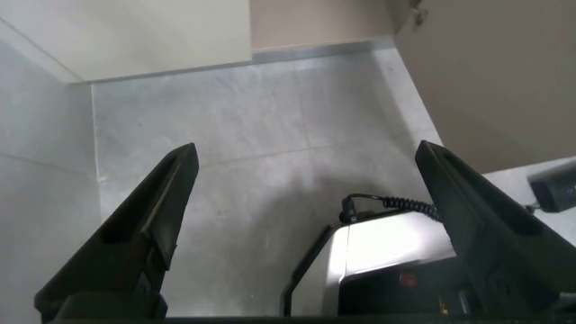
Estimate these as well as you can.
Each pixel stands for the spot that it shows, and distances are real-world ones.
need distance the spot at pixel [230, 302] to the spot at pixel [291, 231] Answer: 9.0 inches.
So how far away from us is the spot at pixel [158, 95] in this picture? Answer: 31.5 inches.
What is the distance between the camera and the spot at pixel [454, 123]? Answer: 25.7 inches.
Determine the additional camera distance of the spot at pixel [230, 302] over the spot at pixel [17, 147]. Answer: 8.0 inches.
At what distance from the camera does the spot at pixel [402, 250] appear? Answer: 21.5 inches.
